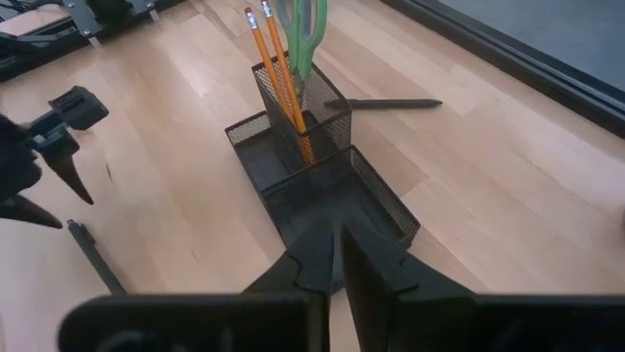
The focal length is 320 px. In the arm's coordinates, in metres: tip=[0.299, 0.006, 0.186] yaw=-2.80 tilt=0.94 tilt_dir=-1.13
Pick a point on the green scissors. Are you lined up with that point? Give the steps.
Green scissors: at (305, 37)
Going straight down, the gripper lands at: (354, 319)
Error right in the picture ≈ -0.028 m
Error up in the picture ≈ 0.236 m
Picture right, in the arm's axes = (cos(yaw), sin(yaw)) = (cos(-2.80), sin(-2.80)) = (-0.942, -0.335)
Picture up, in the arm's axes = (-sin(yaw), cos(yaw)) = (0.335, -0.942)
Move = error right · picture right + error up · picture up = -0.028 · (-0.942, -0.335) + 0.236 · (0.335, -0.942) = (0.105, -0.213) m
Target = tip + move = (0.299, 0.006) + (0.105, -0.213) = (0.404, -0.207) m
Length of the move = √(0.105² + (-0.213)²) = 0.237 m
Lined up (within 0.02 m)? 0.237 ≥ 0.02, so no
